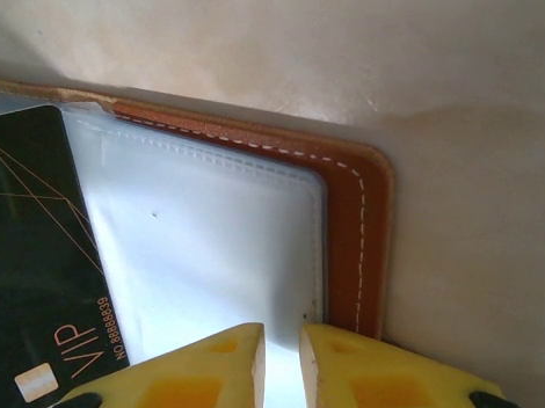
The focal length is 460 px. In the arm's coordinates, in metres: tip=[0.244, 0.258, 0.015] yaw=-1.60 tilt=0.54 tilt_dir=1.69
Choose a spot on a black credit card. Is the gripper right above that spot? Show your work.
Black credit card: at (9, 283)
Spot straight below the gripper: (288, 343)
Offset right in the image ≈ -0.062 m
Offset up in the image ≈ 0.003 m
Image right, in the arm's axes = (cos(yaw), sin(yaw)) = (cos(-1.60), sin(-1.60)) = (-0.029, -1.000)
Image up, in the arm's axes = (-sin(yaw), cos(yaw)) = (1.000, -0.029)
Move = offset right × image right + offset up × image up = -0.062 × (-0.029, -1.000) + 0.003 × (1.000, -0.029) = (0.005, 0.062) m
New position = tip + move = (0.244, 0.258) + (0.005, 0.062) = (0.249, 0.320) m
Distance to move = √(0.005² + 0.062²) = 0.062 m
Lined up (within 0.02 m)? 0.062 ≥ 0.02, so no
